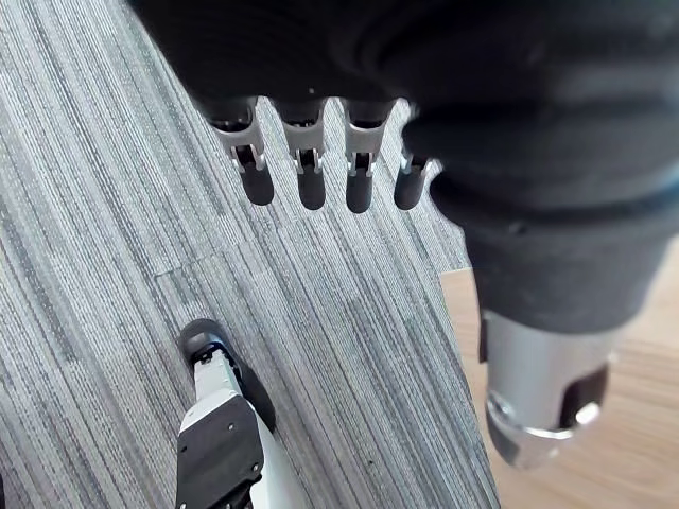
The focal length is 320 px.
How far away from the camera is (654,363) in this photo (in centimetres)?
25.8

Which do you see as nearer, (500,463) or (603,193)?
(603,193)

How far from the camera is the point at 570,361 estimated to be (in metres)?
0.061

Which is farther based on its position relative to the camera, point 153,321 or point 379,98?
point 153,321

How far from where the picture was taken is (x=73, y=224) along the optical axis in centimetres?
42.3

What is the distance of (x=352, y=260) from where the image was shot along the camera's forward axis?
531 mm

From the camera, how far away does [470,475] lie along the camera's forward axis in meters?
0.538

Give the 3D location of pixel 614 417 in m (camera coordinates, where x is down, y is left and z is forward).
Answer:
(0.142, -0.244, 0.297)

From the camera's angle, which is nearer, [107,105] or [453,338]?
[107,105]

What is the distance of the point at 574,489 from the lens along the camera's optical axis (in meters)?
0.358

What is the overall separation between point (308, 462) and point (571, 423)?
0.476 meters

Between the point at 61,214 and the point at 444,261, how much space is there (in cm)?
57.5

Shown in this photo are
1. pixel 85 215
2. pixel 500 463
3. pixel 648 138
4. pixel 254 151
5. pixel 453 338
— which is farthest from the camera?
pixel 453 338

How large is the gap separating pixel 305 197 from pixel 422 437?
0.487 meters

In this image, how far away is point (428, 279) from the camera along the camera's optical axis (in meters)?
0.568

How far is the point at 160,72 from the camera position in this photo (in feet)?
1.565

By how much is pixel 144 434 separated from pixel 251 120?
462 millimetres

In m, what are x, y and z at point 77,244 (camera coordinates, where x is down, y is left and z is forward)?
(-0.025, 0.356, 0.421)

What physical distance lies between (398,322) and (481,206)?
0.505 metres

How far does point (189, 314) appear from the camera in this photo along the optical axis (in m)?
0.448

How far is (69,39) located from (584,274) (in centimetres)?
66.7

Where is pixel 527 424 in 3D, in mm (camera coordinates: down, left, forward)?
(36, -39, 72)

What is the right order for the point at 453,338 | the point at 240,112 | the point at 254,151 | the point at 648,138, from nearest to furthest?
the point at 648,138
the point at 240,112
the point at 254,151
the point at 453,338
